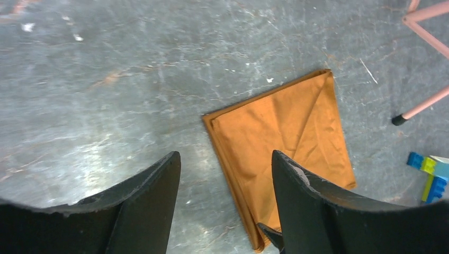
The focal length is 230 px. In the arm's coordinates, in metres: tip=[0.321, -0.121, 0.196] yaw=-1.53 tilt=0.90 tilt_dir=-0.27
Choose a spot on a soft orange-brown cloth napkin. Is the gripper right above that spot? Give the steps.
Soft orange-brown cloth napkin: at (286, 121)
Spot straight below the gripper: (178, 135)
Error right in the picture ≈ 0.175 m
Error up in the picture ≈ 0.019 m
Picture right, in the arm's axes = (cos(yaw), sin(yaw)) = (cos(-1.53), sin(-1.53)) = (0.041, -0.999)
Picture up, in the arm's axes = (-sin(yaw), cos(yaw)) = (0.999, 0.041)
Move = error right × picture right + error up × picture up = 0.175 × (0.041, -0.999) + 0.019 × (0.999, 0.041) = (0.026, -0.174) m
New position = tip + move = (0.321, -0.121) + (0.026, -0.174) = (0.347, -0.295) m
Length of the move = √(0.026² + (-0.174)²) = 0.176 m
Lined up (within 0.02 m)? 0.176 ≥ 0.02, so no
